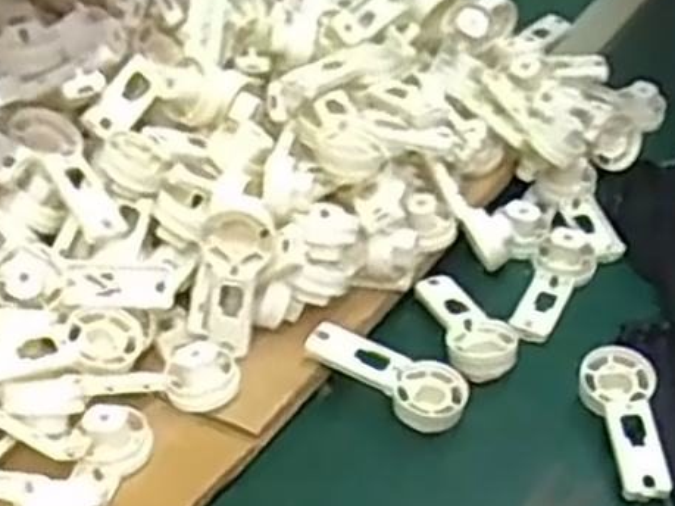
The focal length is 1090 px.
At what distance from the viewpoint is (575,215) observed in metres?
0.749

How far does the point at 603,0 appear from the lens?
3.693 ft

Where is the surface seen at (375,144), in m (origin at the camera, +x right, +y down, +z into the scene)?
(0.023, -0.062, 0.646)

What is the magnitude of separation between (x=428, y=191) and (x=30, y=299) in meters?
0.258

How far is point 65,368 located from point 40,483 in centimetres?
7.0

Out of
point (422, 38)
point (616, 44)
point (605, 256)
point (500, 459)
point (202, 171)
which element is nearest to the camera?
point (500, 459)

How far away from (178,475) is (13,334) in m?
0.113

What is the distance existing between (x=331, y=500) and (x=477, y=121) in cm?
31.8

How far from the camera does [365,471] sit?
21.98 inches

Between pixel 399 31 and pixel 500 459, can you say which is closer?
pixel 500 459

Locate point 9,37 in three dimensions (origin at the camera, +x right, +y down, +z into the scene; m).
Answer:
(-0.190, -0.123, 0.659)

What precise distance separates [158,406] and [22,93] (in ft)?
0.650

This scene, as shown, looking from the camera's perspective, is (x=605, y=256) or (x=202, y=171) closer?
(x=202, y=171)

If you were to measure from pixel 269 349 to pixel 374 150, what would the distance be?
0.130 m

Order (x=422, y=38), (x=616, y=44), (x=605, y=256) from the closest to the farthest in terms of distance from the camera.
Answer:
(x=605, y=256), (x=422, y=38), (x=616, y=44)

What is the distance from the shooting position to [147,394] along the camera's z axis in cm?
57.9

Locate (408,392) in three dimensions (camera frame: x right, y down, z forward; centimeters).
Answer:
(3.9, 7.6, 59.2)

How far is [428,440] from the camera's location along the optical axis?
58.4 cm

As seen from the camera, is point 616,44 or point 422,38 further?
point 616,44

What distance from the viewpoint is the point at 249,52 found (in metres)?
0.715

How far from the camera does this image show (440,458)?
22.68 inches

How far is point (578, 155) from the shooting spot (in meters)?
0.742

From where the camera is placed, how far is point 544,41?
0.949 meters
